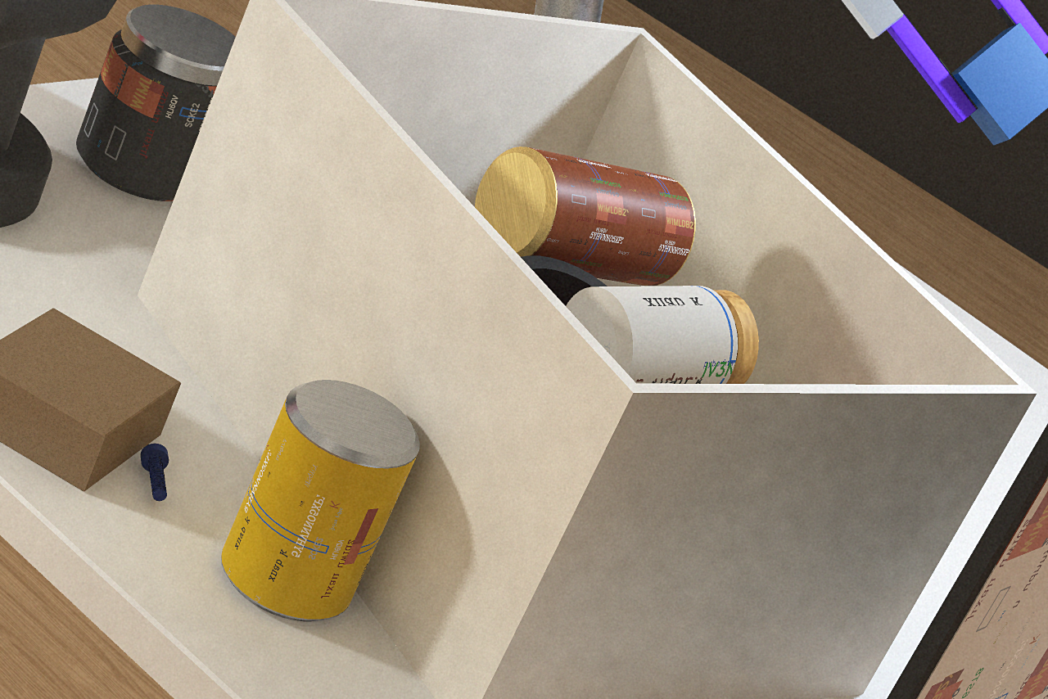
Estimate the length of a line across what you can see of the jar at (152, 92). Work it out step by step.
Real size ≈ 12.7 cm
Endpoints: (116, 188), (184, 9)
Apparent size = √((184 - 116)² + (188 - 9)²) = 191 px
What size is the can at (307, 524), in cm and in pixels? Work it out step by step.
Real size ≈ 12.7 cm
Endpoints: (268, 611), (368, 389)
Apparent size = √((368 - 268)² + (611 - 389)²) = 243 px
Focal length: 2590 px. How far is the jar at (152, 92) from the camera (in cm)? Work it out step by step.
Distance from the camera = focal length × real size / apparent size = 2590 × 12.7 / 191 = 172.2 cm
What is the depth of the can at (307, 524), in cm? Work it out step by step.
Distance from the camera = focal length × real size / apparent size = 2590 × 12.7 / 243 = 135.4 cm
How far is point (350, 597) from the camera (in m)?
1.38
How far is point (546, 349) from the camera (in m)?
1.29
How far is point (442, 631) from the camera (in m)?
1.35
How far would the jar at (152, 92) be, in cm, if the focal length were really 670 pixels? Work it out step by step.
Distance from the camera = focal length × real size / apparent size = 670 × 12.7 / 191 = 44.5 cm
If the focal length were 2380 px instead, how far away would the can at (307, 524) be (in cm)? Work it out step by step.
Distance from the camera = focal length × real size / apparent size = 2380 × 12.7 / 243 = 124.4 cm
